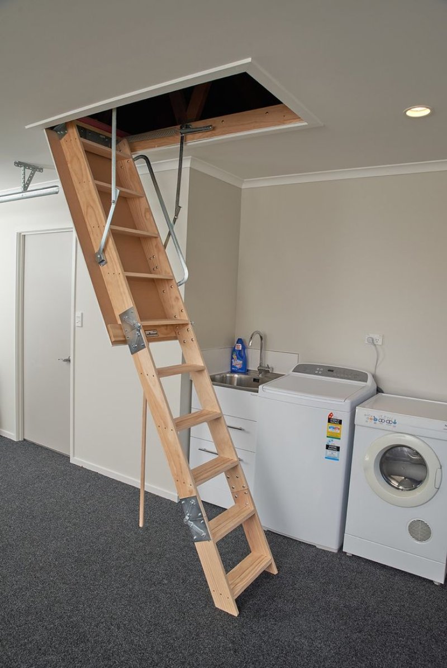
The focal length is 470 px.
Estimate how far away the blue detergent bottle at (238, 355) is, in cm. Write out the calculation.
Endpoints: (239, 338), (238, 373)
Real size ≈ 28.9 cm
Apparent size = √((239 - 238)² + (373 - 338)²) = 35 px
Depth = focal length × real size / apparent size = 470 × 28.9 / 35 = 388.1 cm
